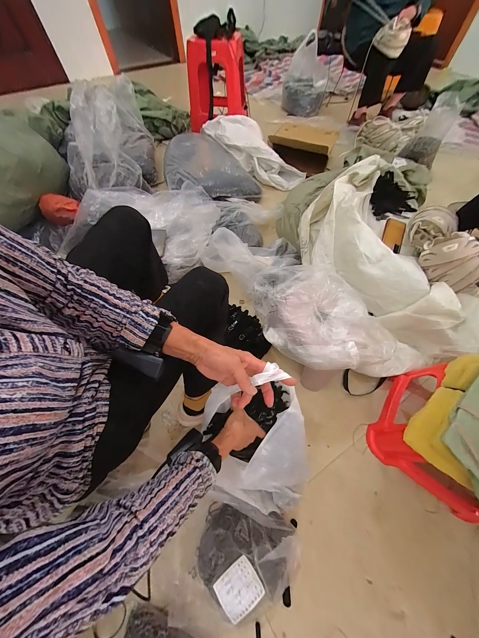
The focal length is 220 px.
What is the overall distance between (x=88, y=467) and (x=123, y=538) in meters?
0.107

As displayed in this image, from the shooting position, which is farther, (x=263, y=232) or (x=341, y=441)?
(x=263, y=232)

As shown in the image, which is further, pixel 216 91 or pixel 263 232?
pixel 216 91

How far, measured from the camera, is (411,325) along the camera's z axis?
749 mm

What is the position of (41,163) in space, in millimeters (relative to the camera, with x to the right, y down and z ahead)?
(-892, -699, 970)

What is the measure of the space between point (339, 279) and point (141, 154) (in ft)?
3.955

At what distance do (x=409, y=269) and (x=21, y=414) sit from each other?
38.21 inches

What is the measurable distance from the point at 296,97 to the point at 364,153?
1010 mm

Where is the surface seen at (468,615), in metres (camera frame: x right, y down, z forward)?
(0.513, 0.665, 0.482)

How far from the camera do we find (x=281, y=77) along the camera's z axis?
1.844m

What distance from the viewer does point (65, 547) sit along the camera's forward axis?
0.171 m

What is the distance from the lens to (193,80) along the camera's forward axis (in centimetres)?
135.4

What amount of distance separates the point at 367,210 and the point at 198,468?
112.1cm

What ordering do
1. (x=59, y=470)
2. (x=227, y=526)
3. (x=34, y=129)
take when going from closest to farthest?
(x=59, y=470)
(x=227, y=526)
(x=34, y=129)

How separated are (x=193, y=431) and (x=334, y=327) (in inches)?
18.22

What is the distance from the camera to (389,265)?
0.757 metres

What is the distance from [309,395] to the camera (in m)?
0.720

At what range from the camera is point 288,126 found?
1415 millimetres

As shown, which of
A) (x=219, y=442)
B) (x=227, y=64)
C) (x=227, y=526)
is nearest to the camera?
(x=219, y=442)

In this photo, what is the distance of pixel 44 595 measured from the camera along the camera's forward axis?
146 millimetres

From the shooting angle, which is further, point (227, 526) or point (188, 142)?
point (188, 142)

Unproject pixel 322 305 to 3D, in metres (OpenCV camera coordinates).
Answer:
(0.251, -0.041, 0.653)

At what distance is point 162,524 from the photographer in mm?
256
